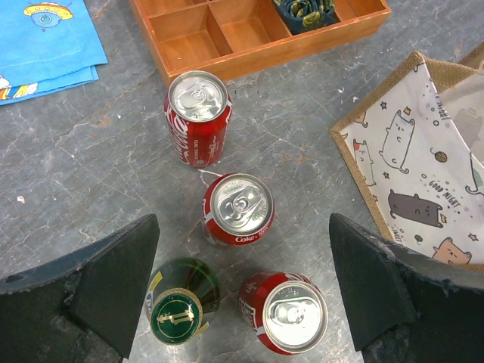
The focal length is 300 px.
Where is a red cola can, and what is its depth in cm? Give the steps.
Location: (283, 305)
Opposite edges: (254, 330), (317, 288)
Span in the image = sqrt((317 - 254)**2 + (330 - 288)**2) = 76 px
True span ~ 6.1 cm
Depth = focal length * true span / span in the image = 300 * 6.1 / 76 = 24.1 cm
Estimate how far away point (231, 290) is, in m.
0.338
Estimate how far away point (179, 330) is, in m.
0.152
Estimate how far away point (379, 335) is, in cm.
9.3
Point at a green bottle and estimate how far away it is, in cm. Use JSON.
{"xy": [182, 302], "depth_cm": 15.6}
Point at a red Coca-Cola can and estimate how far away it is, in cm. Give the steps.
Location: (197, 100)
Opposite edges: (165, 110), (226, 125)
Span in the image = sqrt((226 - 165)**2 + (125 - 110)**2) = 63 px
True span ~ 5.8 cm
Depth = focal length * true span / span in the image = 300 * 5.8 / 63 = 27.6 cm
